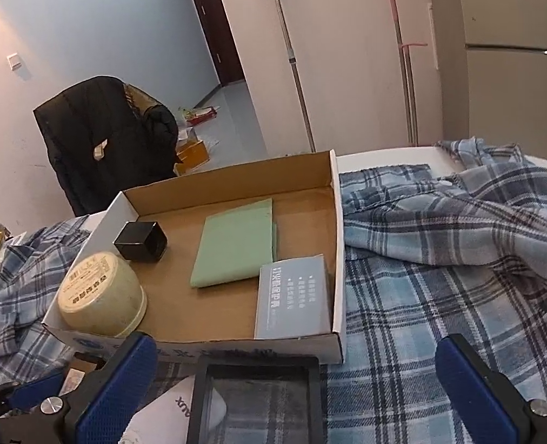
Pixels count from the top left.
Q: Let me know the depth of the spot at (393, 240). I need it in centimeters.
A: The spot at (393, 240) sits about 24.2 cm away.
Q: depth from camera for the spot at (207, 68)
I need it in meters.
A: The depth is 3.898 m.
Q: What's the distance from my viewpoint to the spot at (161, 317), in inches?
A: It's about 9.7 in away.
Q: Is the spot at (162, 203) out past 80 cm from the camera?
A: no
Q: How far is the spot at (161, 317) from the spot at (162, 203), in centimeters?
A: Somewhere around 14.7 cm.
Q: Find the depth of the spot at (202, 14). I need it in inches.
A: The camera is 142.4 in from the spot at (202, 14).
